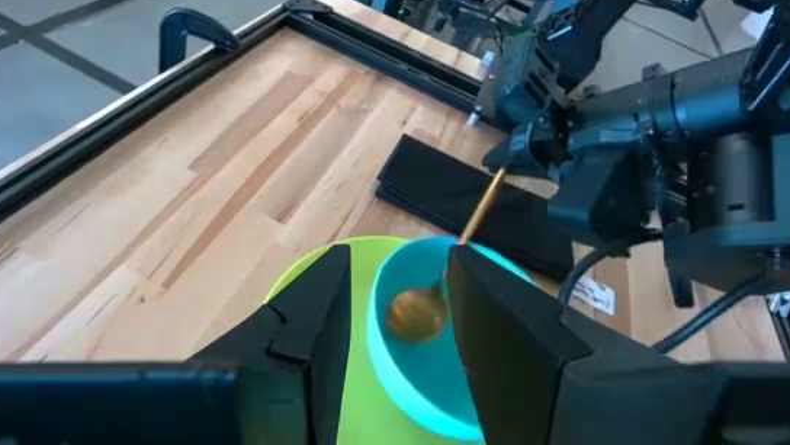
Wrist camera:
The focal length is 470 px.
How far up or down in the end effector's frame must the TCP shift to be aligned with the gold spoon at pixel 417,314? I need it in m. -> 0.15 metres down
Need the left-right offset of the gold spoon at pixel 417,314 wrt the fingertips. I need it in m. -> 0.03 metres to the right
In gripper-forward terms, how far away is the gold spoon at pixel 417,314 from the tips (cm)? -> 20 centimetres
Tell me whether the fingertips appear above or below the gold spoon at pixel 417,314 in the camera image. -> above
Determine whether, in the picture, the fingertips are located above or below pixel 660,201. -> below
